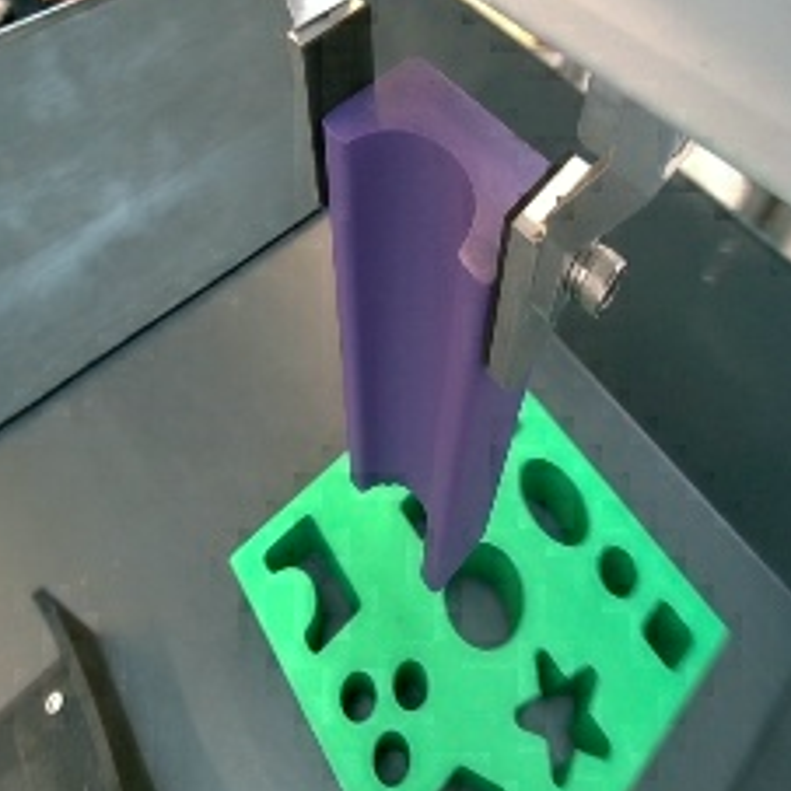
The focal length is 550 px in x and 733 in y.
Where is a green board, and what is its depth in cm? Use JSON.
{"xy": [561, 656], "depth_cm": 33.5}
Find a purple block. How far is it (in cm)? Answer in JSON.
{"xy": [421, 180], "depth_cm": 14.3}
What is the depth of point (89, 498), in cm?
42.5
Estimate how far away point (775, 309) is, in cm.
35.3
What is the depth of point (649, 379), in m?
0.443
